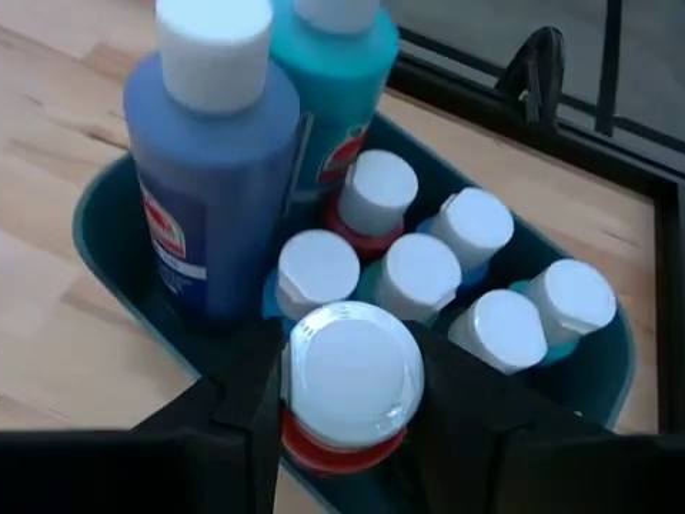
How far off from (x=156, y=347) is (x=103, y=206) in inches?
3.18

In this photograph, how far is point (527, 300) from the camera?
0.167 metres

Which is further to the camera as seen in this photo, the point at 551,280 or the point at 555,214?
the point at 555,214

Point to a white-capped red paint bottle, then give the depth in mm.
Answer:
(351,384), 87 mm

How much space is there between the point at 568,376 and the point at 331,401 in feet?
0.526

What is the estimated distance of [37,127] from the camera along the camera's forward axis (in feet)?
0.875

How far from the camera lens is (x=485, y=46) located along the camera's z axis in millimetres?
1811

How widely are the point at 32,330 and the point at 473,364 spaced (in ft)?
0.714

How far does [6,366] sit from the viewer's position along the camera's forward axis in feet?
0.661

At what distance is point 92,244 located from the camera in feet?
0.549

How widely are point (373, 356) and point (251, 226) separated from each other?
7.9 centimetres

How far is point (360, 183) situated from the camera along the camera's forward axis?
6.76 inches

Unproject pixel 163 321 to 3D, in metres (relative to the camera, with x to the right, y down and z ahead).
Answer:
(-0.090, 0.033, 0.225)

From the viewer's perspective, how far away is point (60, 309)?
0.722 feet

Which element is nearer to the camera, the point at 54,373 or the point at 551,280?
the point at 551,280

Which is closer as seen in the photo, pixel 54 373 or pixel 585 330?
pixel 585 330

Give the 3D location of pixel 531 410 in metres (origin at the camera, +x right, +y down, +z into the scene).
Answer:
(0.026, 0.021, 0.067)

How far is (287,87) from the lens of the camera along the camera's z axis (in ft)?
0.441
